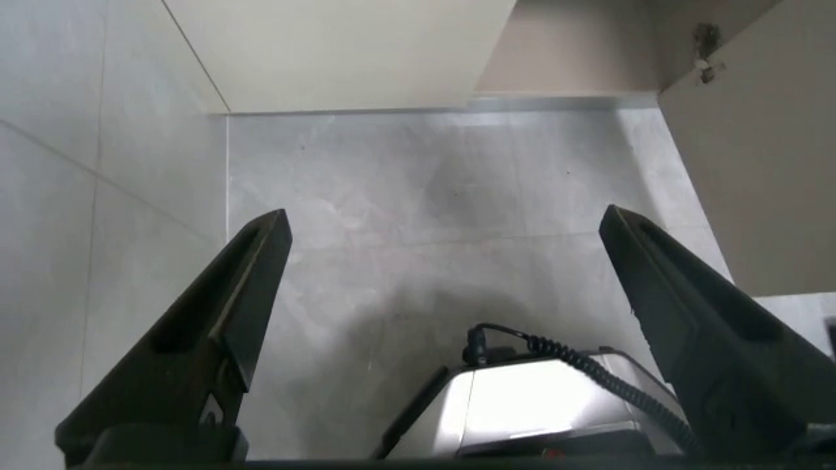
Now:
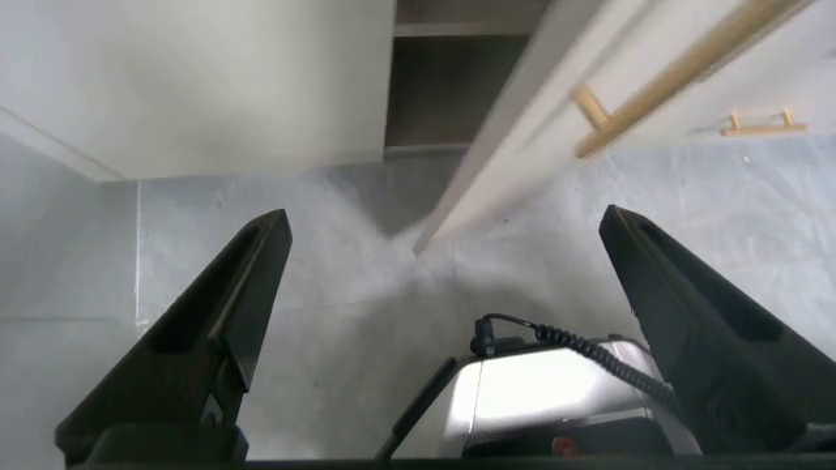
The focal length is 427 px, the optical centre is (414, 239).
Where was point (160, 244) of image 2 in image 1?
[247, 182]
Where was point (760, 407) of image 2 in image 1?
on the gripper
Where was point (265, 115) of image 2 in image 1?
[392, 40]
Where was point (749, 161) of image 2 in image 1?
hidden
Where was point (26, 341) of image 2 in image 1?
[167, 240]
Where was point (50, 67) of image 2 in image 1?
out of view
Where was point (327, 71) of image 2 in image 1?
out of view
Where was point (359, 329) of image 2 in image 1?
[432, 269]
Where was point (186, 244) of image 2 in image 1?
[271, 183]
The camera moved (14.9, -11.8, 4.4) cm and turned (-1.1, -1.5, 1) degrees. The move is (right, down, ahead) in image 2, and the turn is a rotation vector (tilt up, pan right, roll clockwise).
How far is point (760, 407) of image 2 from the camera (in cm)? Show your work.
In image 1: it moves with the camera, so can't triangulate
Depth by eye ≈ 7.3 cm
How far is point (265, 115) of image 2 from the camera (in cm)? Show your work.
In image 1: (392, 40)
Lens distortion: small
Without the rotation = (392, 40) rotated by (1.1, 1.5, -1) degrees = (399, 30)
Shift in x = 399 - 265 = 134 px
Pixels from centre = 399 - 414 = -15 px
Depth = (focal length * move right - pixels from centre * move ahead) / shift = (427 * 14.9 - (-15) * 4.4) / 134 = (6362.3 - (-66)) / 134 = 6428.3 / 134 = 48.0 cm
